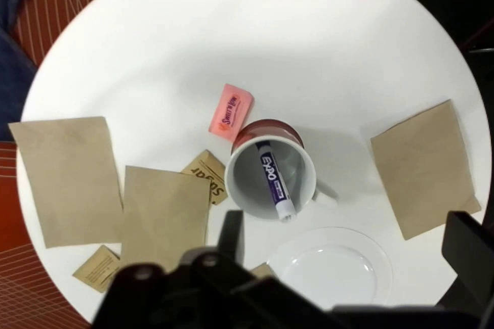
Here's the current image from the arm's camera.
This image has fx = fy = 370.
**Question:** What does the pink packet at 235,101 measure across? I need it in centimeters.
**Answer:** 3.4 cm

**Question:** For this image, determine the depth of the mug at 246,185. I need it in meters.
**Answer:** 0.429 m

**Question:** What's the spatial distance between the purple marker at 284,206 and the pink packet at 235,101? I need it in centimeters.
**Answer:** 13.9 cm

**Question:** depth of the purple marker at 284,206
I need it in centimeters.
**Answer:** 37.8 cm

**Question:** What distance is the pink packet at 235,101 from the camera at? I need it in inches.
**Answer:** 16.8 in

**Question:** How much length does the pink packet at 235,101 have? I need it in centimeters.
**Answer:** 6.0 cm

